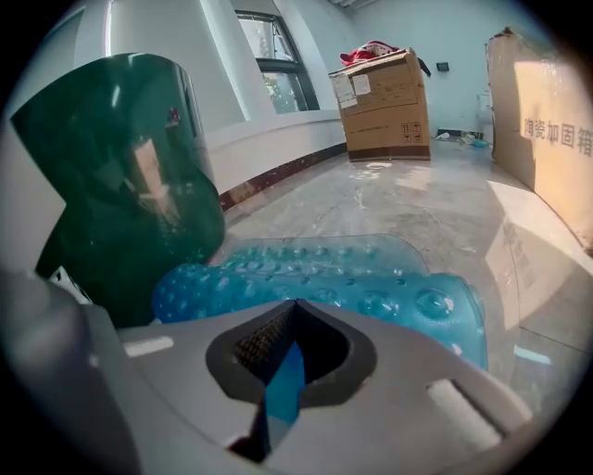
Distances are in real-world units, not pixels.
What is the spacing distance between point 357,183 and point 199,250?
1.767 feet

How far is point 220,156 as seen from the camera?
0.660 metres

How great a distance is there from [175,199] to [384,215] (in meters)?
0.446

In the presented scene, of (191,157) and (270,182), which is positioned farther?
(270,182)

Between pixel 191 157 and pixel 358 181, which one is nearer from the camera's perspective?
pixel 191 157

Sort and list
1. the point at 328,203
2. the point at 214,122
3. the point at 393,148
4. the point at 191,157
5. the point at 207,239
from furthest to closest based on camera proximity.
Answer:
the point at 214,122, the point at 393,148, the point at 328,203, the point at 207,239, the point at 191,157

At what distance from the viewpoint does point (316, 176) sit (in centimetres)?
71.2

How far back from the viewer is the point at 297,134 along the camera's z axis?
0.892 metres

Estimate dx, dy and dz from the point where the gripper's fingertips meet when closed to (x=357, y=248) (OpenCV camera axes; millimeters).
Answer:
(112, -25, 123)

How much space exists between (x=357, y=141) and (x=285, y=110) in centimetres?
96.2

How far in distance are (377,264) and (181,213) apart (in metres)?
0.387

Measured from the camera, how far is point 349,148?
741 mm

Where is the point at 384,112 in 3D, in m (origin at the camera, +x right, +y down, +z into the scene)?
(0.429, -0.574, 0.489)

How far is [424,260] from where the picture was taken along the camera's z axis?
0.535 feet

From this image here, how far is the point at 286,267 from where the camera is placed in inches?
9.57

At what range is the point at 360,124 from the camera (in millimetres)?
605

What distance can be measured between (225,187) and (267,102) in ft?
2.059

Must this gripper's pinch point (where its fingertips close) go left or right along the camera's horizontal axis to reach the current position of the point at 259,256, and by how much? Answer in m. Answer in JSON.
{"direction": "left", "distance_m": 0.070}

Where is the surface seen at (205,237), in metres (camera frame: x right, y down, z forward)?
(-0.233, 0.016, 0.327)

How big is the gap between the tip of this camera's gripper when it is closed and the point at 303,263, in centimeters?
13.3

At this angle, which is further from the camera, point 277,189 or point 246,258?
point 277,189

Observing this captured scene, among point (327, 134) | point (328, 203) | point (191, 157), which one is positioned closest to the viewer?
point (191, 157)

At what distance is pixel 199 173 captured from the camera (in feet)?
0.975

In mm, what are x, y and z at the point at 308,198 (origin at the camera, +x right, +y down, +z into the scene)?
(42, -115, 484)

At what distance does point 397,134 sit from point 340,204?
0.567 metres

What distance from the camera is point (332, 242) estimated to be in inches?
10.25
